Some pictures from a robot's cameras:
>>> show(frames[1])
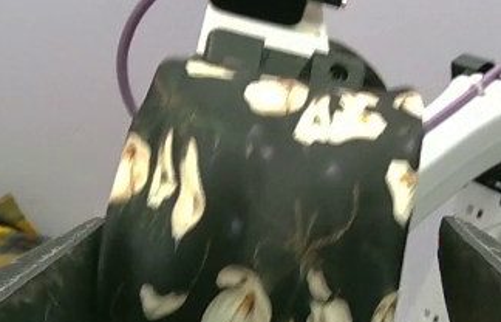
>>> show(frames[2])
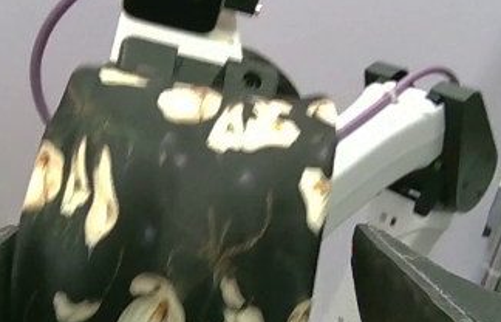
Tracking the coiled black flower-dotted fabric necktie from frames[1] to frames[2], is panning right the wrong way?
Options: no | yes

yes

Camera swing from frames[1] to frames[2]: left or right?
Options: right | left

right

